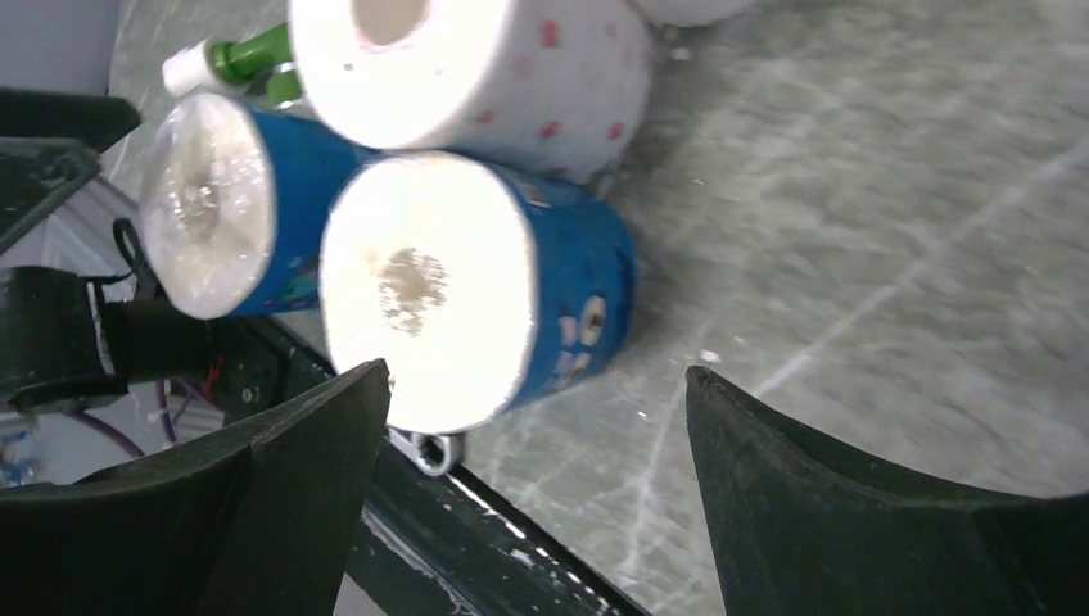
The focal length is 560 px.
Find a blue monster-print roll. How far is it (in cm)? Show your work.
Pixel: (251, 167)
Edges: (198, 318), (277, 113)
Apparent span = sqrt((277 - 198)^2 + (318 - 113)^2) = 220 px
Physical span: about 11.1 cm
Distance = focal length * physical span / apparent span = 560 * 11.1 / 220 = 28.3 cm
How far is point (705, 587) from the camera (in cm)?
27.0
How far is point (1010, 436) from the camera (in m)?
0.210
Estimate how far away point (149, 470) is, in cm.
7.7
